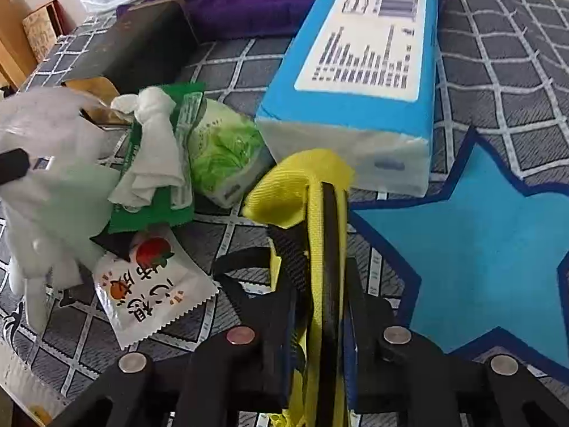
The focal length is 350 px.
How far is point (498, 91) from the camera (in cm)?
22.9
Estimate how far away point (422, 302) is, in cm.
15.8
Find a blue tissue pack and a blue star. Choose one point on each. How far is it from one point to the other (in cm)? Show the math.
Blue tissue pack: at (361, 77), depth ≈ 17.4 cm
Blue star: at (480, 246), depth ≈ 16.6 cm
Offset in the image plane ≈ 10.8 cm
Depth offset = 17.4 − 16.6 = 0.8 cm
Straight-line distance = √(offset in the image plane² + depth offset²) = √(10.8² + 0.8²) = 10.8 cm
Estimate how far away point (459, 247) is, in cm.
16.9
